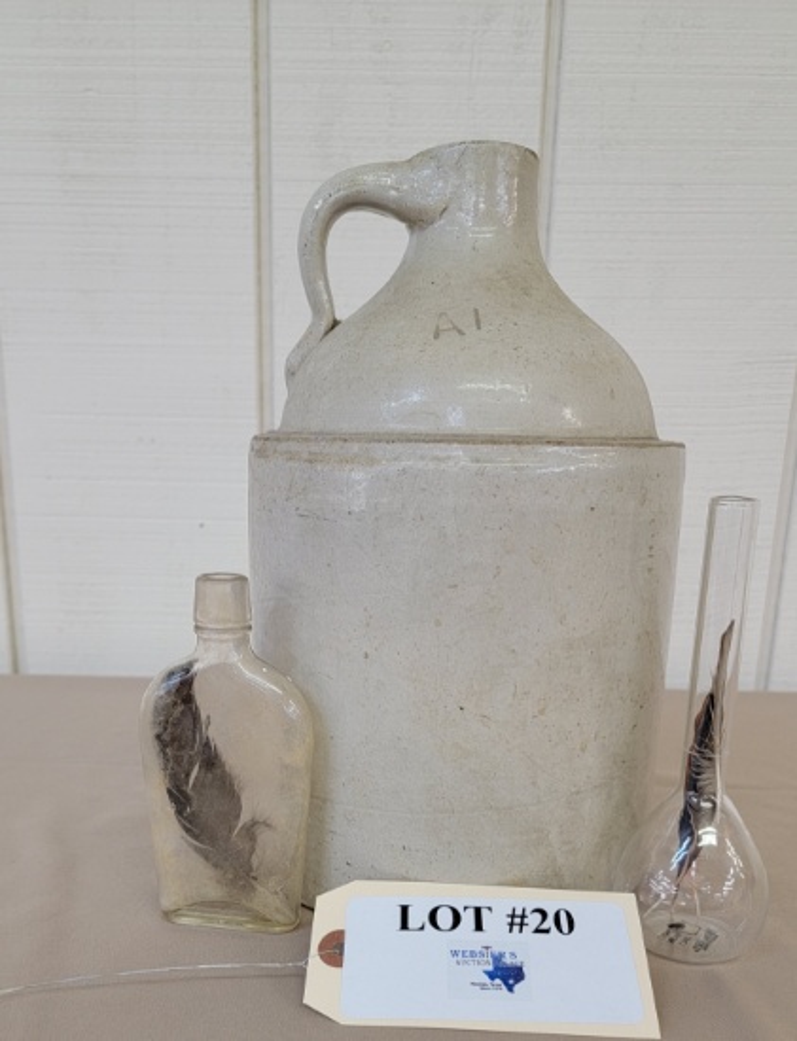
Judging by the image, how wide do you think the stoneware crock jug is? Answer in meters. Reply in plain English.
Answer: The stoneware crock jug: about 0.191 meters.
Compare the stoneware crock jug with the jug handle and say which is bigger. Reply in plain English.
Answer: The stoneware crock jug wins.
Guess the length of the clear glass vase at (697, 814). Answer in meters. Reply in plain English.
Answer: It measures roughly 0.217 meters.
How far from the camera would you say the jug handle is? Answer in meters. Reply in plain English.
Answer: About 0.481 meters from the camera.
